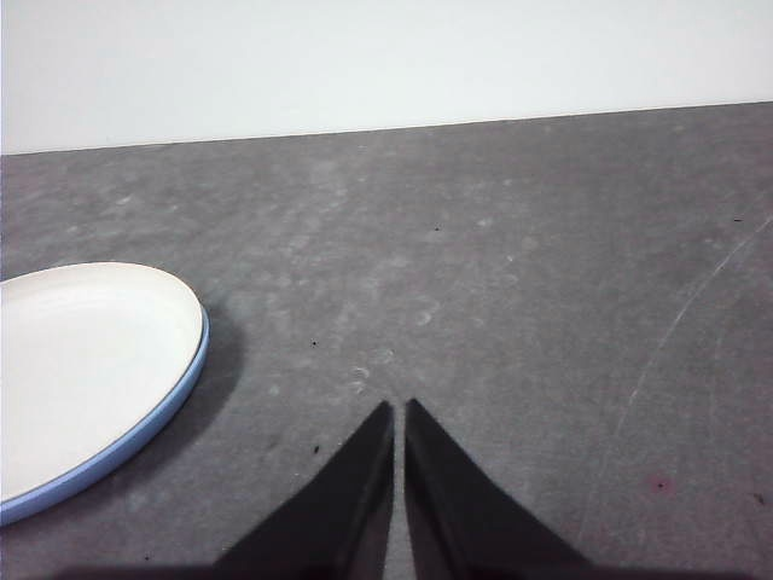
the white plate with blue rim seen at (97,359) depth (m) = 0.352
